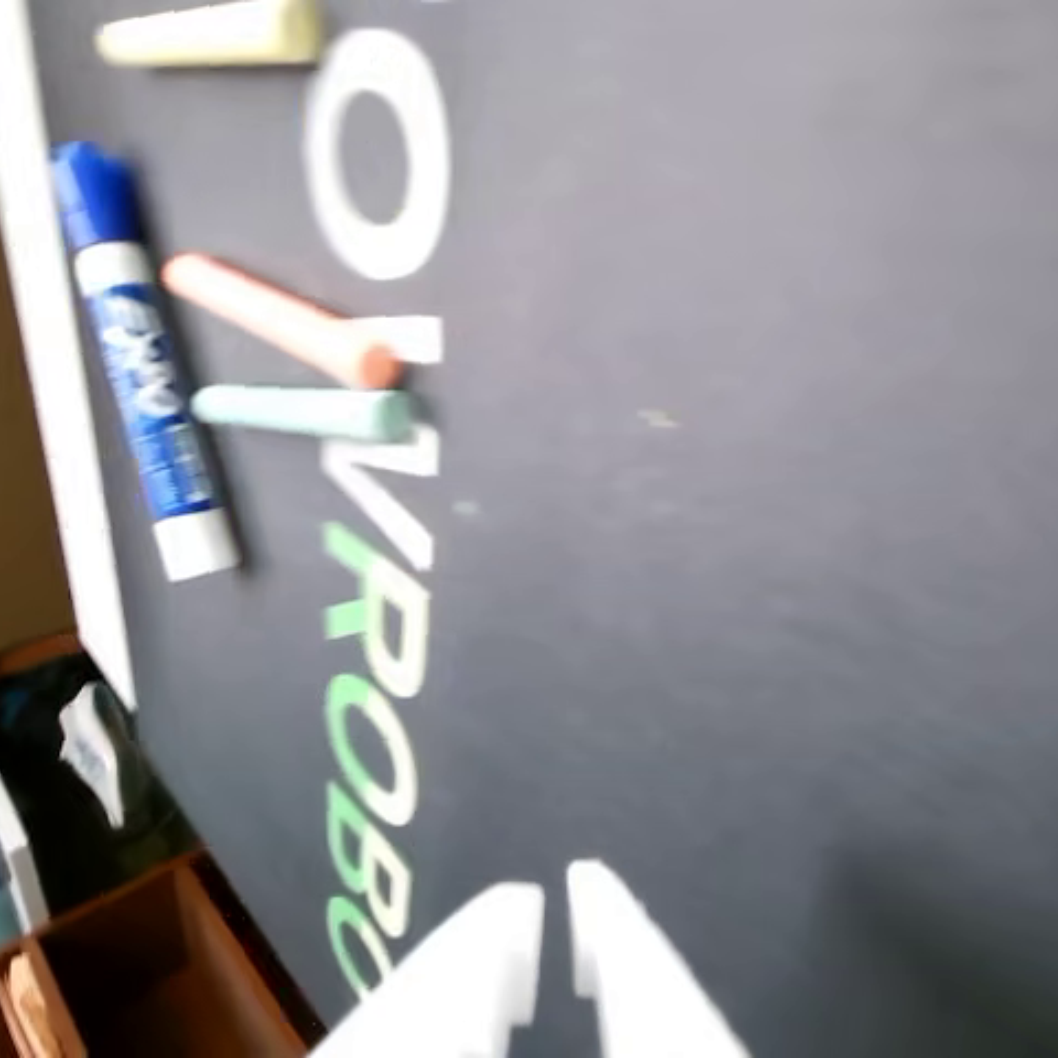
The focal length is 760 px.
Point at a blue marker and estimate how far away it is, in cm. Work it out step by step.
Location: (197, 545)
Edge pixels: (80, 145), (201, 573)
Size in pixels = √((201 − 80)² + (573 − 145)²) = 445 px
Actual size ≈ 11.5 cm
Depth = focal length × actual size ÷ size in pixels = 760 × 11.5 ÷ 445 = 19.6 cm
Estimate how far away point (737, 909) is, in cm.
11.4
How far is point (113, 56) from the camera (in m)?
0.198
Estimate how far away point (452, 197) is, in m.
0.120
